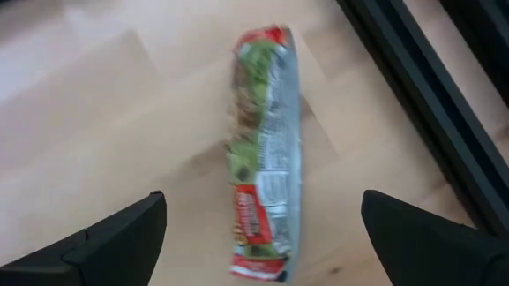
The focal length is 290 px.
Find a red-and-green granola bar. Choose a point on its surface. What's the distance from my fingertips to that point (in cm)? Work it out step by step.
Where the fingertips would meet: at (273, 205), depth ≈ 10.9 cm
Red-and-green granola bar: at (265, 202), depth ≈ 14.9 cm
Forward = object depth - fingertip depth = 14.9 - 10.9 = 4.0 cm
Right of the fingertips ≈ 0.0 cm
Down from the fingertips ≈ 0.5 cm
Distance = √(forward² + right² + down²) = √(4.0² + 0.0² + 0.5²) = 4.0 cm
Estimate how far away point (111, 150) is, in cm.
17.4
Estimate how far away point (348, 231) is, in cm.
16.4
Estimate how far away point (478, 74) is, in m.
0.163
